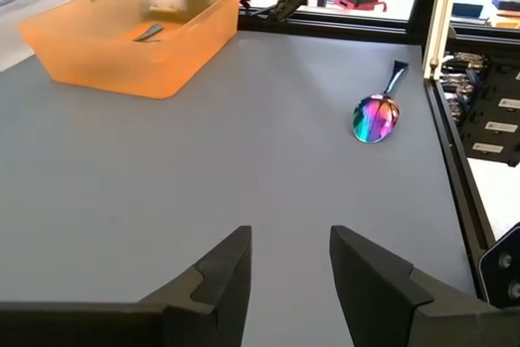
Input: Measure how far the orange tray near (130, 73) is from the gripper's fingertips.
Output: 0.299 m
